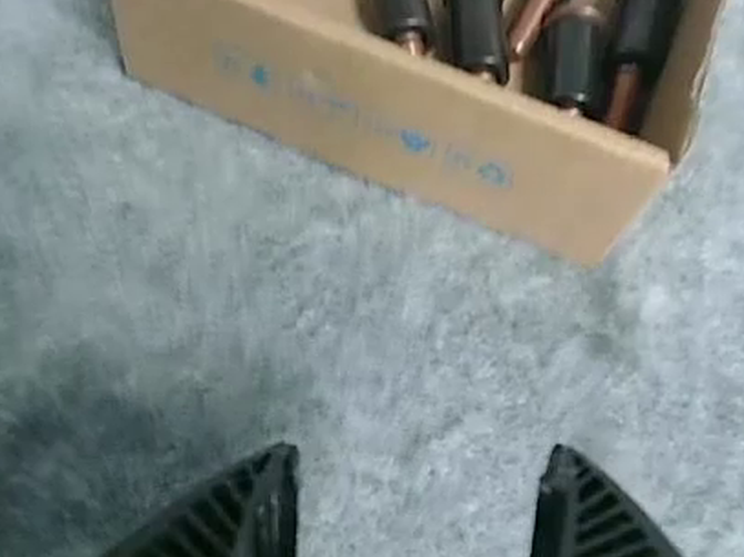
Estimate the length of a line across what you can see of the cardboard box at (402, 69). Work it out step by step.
True size ≈ 16.3 cm
Endpoints: (125, 69), (706, 69)
Size in pixels = 706 - 125 = 581 px
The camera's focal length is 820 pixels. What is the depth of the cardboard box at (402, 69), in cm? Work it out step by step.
Distance = focal length × true size / size in pixels = 820 × 16.3 / 581 = 23.0 cm
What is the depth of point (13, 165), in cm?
22.9
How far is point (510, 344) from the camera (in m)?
0.23
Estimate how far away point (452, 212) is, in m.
0.24
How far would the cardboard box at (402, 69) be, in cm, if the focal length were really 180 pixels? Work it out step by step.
Distance = focal length × true size / size in pixels = 180 × 16.3 / 581 = 5.0 cm
